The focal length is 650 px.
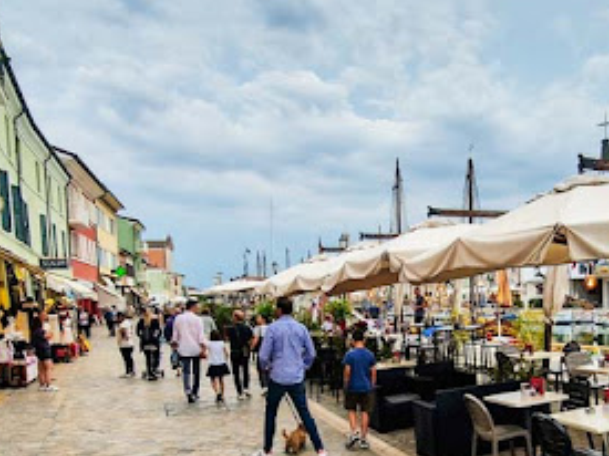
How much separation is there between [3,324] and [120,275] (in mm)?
28413

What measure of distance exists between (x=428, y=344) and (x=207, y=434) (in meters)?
6.82

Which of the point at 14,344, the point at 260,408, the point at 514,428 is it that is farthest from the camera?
the point at 14,344

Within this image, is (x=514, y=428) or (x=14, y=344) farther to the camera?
(x=14, y=344)

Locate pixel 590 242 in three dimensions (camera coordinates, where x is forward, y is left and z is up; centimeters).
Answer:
(518, -240, -10)

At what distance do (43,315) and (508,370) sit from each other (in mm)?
15607

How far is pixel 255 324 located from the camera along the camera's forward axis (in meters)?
18.0

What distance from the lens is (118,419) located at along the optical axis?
11.4m

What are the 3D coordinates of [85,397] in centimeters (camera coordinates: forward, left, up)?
(1428, 425, -352)

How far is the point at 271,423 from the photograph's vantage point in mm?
7825

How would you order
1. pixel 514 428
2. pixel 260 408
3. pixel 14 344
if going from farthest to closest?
1. pixel 14 344
2. pixel 260 408
3. pixel 514 428

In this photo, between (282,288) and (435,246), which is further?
(282,288)

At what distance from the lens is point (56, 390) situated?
50.9ft

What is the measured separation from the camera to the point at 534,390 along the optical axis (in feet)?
21.4

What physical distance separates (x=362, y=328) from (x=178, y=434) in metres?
3.22

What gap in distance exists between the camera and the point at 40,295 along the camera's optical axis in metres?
24.4

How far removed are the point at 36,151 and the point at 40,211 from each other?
7.54ft

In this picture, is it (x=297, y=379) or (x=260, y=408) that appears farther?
(x=260, y=408)

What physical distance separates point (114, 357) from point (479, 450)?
2063 centimetres

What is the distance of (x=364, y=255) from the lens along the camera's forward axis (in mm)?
9874

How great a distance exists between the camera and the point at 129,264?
68.3 metres

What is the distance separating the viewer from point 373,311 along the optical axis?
3082cm

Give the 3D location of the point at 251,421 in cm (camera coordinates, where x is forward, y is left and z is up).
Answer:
(1074, 81, -316)
